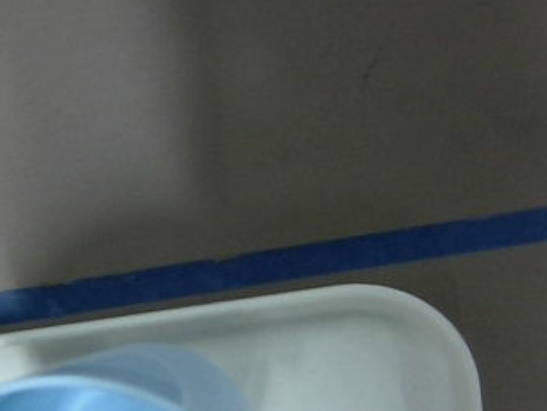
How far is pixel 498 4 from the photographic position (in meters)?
0.221

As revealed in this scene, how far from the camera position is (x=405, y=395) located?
225mm

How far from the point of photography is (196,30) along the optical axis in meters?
0.214

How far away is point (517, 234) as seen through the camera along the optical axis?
0.228 metres

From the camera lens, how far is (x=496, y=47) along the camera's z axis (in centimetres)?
22.2

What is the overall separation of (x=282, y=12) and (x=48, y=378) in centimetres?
12.2

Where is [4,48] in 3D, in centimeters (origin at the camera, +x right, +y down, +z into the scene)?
(-7.4, -4.3, 21.0)

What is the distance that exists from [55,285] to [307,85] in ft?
0.302

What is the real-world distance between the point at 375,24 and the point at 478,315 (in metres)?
0.089

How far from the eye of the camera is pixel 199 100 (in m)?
0.216

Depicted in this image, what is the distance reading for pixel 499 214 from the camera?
0.227 meters

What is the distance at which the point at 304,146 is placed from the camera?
220 millimetres

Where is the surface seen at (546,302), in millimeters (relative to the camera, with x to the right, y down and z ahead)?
(80, 29, 232)

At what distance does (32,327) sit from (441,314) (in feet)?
0.393

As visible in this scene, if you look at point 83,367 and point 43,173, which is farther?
point 43,173

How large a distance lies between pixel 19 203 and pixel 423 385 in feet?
0.420

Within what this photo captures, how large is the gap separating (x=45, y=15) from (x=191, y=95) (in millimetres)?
45

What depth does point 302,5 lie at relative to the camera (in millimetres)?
216

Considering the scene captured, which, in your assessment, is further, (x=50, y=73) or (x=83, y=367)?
(x=50, y=73)

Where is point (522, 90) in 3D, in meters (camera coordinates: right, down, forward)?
(0.070, -0.032, 0.224)

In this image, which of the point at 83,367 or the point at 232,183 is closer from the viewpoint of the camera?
the point at 83,367
